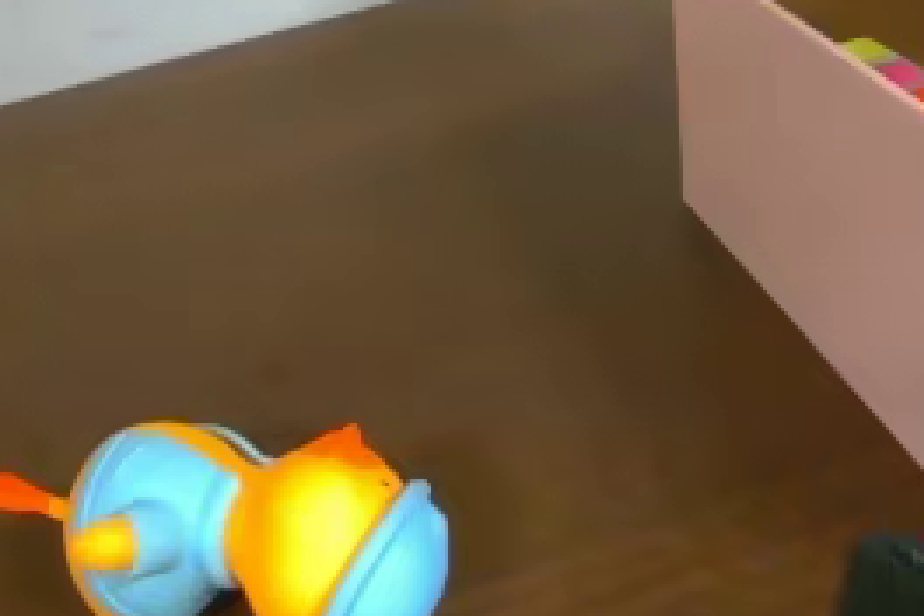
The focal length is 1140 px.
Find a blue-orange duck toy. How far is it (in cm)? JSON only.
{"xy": [197, 519], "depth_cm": 27.7}
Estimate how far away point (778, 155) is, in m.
0.327
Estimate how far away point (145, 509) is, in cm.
27.8
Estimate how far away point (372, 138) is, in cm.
50.4
